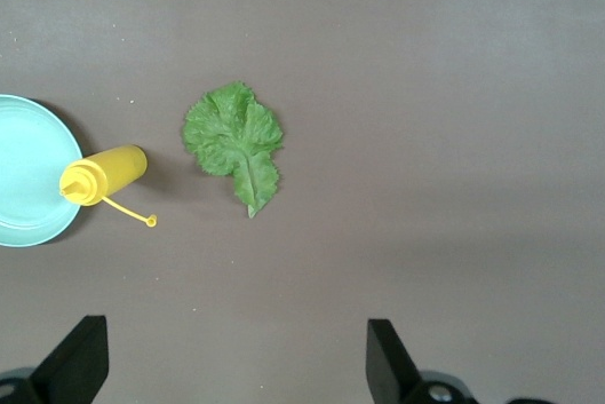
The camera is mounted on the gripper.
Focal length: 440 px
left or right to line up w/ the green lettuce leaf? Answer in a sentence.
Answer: The side of the gripper that the green lettuce leaf is on is the left.
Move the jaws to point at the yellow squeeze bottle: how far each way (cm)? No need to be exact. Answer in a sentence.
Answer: In the plane normal to the approach direction, the tool must move to align with the yellow squeeze bottle by 15 cm left and 2 cm up.
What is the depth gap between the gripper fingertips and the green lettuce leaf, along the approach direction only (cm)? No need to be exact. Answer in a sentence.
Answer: Measured along the approach axis, the fingertips are short of the green lettuce leaf by 40 cm.
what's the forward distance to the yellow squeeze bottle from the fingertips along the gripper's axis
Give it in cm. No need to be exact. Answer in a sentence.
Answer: Moving straight along its axis, the tool tip reaches the level of the yellow squeeze bottle after 28 cm.
